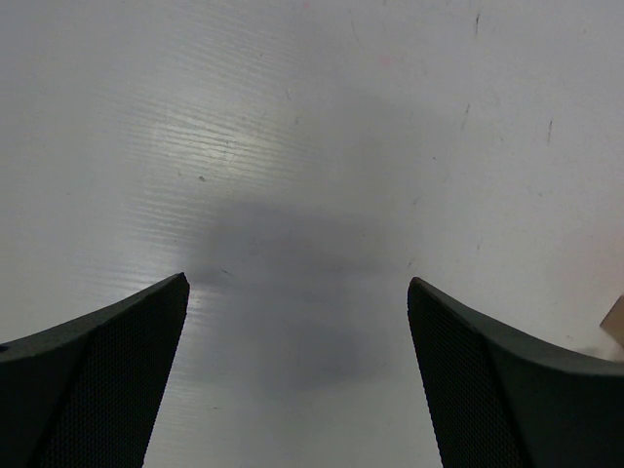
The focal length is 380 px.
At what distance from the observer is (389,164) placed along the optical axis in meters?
0.240

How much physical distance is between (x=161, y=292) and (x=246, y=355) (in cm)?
12.8

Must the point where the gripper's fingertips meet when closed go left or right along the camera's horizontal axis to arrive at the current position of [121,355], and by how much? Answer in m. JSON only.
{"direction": "left", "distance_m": 0.043}

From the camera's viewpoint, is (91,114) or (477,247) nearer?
(91,114)

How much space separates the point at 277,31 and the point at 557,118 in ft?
0.640

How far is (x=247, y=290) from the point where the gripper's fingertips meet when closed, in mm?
92

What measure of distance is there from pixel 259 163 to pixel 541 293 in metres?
0.218

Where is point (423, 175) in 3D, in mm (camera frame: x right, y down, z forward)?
(73, -39, 245)

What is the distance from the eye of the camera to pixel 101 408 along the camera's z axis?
0.089 m

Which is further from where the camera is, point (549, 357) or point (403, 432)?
point (403, 432)

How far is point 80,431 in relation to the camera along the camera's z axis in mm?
81

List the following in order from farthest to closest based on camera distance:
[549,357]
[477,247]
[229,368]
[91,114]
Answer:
[477,247], [229,368], [91,114], [549,357]

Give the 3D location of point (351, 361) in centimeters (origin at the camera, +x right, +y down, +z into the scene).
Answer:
(2.7, 8.2, 25.1)

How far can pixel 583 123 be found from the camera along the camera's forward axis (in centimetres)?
26.2

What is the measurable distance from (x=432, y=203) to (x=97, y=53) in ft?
0.701

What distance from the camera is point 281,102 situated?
0.224m

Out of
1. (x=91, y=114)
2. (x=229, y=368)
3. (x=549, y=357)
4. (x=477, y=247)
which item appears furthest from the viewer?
(x=477, y=247)

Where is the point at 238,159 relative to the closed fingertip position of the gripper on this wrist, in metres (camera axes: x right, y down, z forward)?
(-0.036, -0.063, 0.074)

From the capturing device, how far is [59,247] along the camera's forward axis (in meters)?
0.212

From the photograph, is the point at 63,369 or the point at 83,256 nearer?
the point at 63,369

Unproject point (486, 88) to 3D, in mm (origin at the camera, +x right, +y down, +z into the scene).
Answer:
(114, -96, 246)

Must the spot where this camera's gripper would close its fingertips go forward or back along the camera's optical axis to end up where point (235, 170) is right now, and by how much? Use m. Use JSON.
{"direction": "forward", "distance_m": 0.075}

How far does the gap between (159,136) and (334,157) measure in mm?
102

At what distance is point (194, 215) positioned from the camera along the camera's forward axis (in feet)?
0.732

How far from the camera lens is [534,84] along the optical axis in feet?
0.826

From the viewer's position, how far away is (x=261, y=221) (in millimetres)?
230

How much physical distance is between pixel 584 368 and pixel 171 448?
245mm
